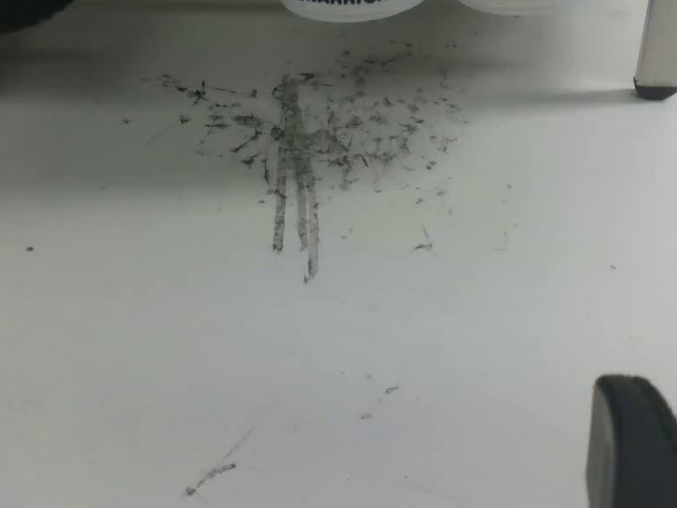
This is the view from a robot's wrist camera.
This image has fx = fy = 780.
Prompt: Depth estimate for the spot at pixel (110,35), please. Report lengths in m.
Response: 0.472

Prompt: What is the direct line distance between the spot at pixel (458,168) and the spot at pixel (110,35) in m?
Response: 0.240

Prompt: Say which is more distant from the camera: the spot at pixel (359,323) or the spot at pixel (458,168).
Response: spot at pixel (458,168)

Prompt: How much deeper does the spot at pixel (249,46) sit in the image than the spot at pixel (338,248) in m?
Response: 0.125

